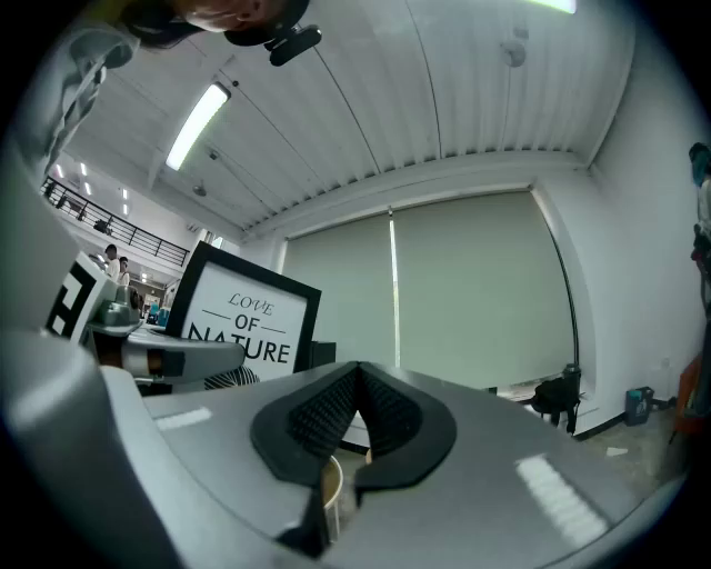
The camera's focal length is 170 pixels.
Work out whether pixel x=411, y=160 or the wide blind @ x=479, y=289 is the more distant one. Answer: That would be pixel x=411, y=160.
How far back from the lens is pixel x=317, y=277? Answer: I'd estimate 214 cm.
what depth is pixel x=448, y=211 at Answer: The depth is 164 cm.
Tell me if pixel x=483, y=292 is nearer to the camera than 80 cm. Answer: Nope
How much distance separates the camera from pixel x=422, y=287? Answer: Somewhere near 155 cm.
